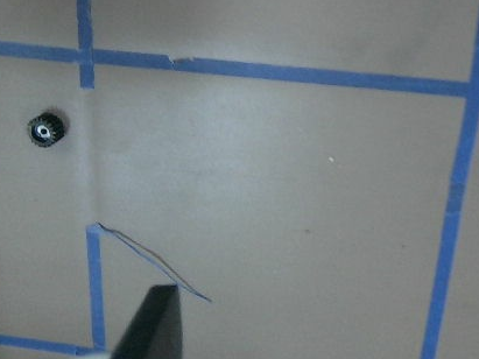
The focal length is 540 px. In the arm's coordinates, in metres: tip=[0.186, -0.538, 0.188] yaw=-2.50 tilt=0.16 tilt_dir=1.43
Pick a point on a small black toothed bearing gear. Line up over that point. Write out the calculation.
Small black toothed bearing gear: pixel (47, 127)
Spot straight below the gripper: (355, 123)
Gap right in the image ≈ -0.203 m
Gap up in the image ≈ -0.002 m
Image right, in the arm's axes = (cos(yaw), sin(yaw)) = (cos(-2.50), sin(-2.50)) = (-0.801, -0.598)
Image up, in the arm's axes = (-sin(yaw), cos(yaw)) = (0.598, -0.801)
Move = gap right · image right + gap up · image up = -0.203 · (-0.801, -0.598) + (-0.002) · (0.598, -0.801) = (0.161, 0.123) m
Target = tip + move = (0.186, -0.538) + (0.161, 0.123) = (0.347, -0.415) m
Distance to move = √(0.161² + 0.123²) = 0.203 m
Already lined up (within 0.02 m)? 0.203 ≥ 0.02, so no
